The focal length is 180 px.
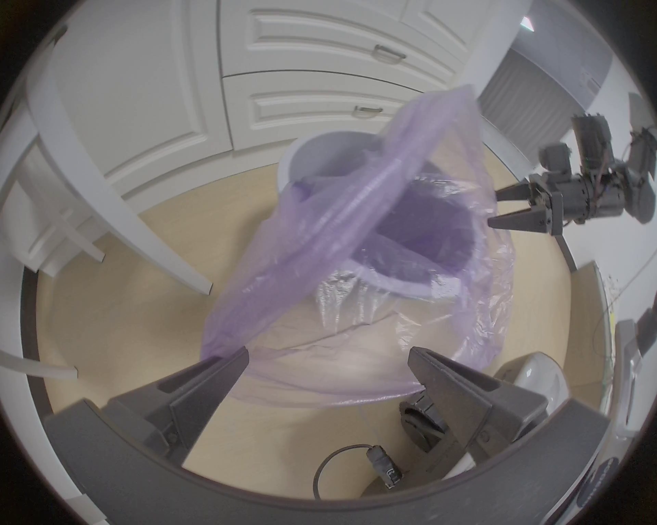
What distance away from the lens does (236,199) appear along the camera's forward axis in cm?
40.6

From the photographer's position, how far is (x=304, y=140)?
17.1 centimetres

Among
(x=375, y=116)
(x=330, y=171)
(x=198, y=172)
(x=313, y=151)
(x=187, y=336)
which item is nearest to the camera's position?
(x=313, y=151)

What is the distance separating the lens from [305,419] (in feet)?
0.814

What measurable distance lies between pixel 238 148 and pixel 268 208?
0.577ft

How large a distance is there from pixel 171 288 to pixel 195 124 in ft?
1.136

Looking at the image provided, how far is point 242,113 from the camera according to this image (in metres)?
0.294

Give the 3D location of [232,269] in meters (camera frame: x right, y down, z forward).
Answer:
(-0.195, 0.013, 0.334)

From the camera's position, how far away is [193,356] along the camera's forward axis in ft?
0.828

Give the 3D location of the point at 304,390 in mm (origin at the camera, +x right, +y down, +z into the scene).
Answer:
(-41, 223, 269)

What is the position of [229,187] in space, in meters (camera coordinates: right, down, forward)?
(-0.265, -0.204, 0.418)

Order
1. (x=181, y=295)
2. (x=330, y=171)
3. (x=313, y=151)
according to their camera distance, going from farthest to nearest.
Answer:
(x=181, y=295)
(x=330, y=171)
(x=313, y=151)

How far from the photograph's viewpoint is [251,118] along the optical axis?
315mm

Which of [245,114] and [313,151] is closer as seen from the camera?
[313,151]

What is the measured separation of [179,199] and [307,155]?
424 mm

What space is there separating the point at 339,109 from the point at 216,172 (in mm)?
377

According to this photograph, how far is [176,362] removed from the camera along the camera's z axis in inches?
9.39

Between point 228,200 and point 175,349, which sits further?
point 228,200

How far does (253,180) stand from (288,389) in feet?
1.650

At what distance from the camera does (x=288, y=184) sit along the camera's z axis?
0.434 feet

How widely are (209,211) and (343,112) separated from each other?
452 millimetres

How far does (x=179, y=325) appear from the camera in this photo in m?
0.267

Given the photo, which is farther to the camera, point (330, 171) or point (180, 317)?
point (180, 317)
